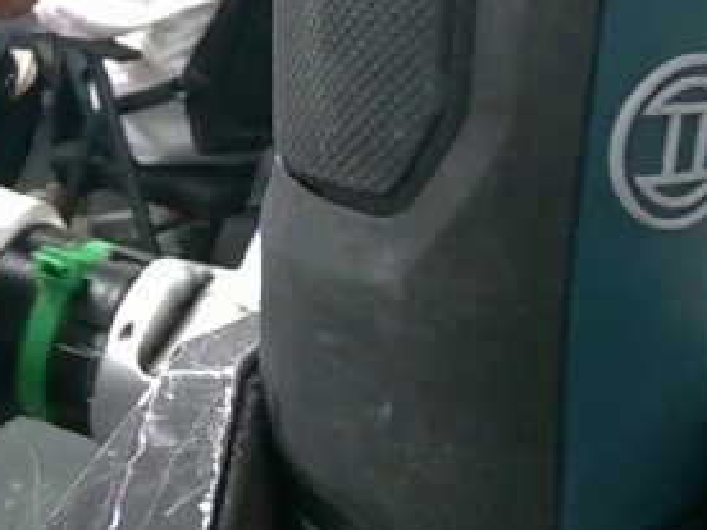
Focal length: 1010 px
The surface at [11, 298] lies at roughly 28cm from the camera.
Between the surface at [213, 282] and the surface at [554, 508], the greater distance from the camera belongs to the surface at [213, 282].
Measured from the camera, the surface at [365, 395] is 7cm away.
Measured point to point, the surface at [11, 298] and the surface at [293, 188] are 23cm apart.
